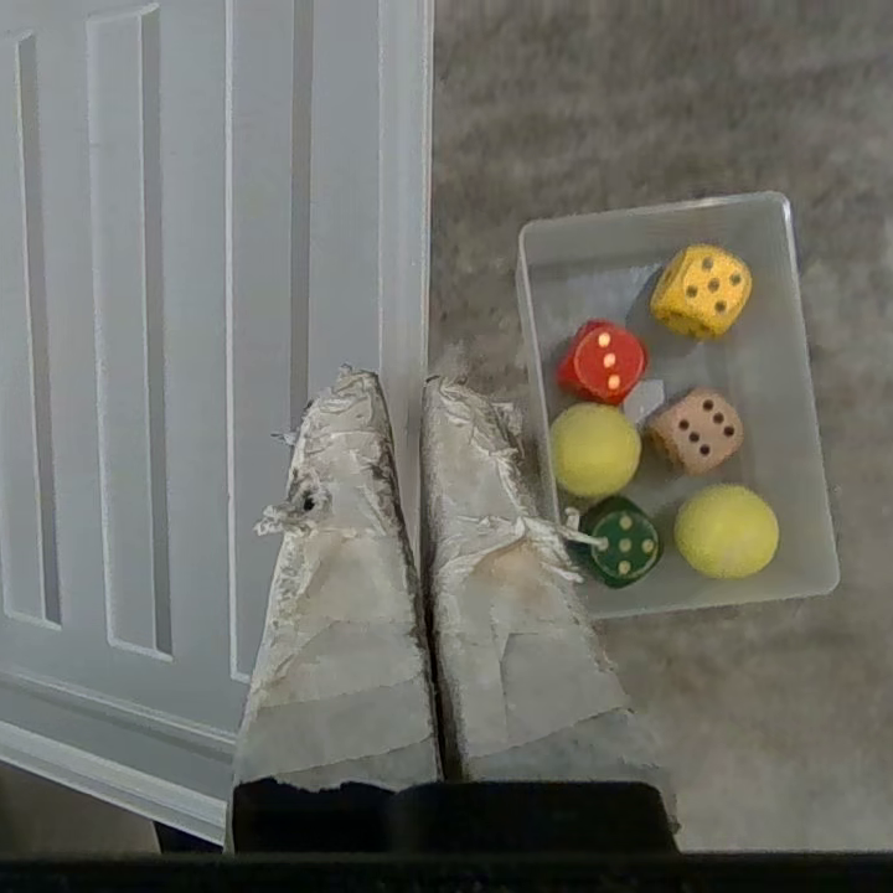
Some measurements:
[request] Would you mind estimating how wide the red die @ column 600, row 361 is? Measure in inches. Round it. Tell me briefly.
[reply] roughly 2 inches
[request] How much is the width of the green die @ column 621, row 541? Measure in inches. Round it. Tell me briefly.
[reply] About 2 inches, judging by the image.
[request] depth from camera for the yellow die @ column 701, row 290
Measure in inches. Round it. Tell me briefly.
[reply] The camera is 22 inches from the yellow die @ column 701, row 290.
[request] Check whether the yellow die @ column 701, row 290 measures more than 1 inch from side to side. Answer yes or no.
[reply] Yes
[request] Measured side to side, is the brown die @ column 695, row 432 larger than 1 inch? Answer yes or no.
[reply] Yes
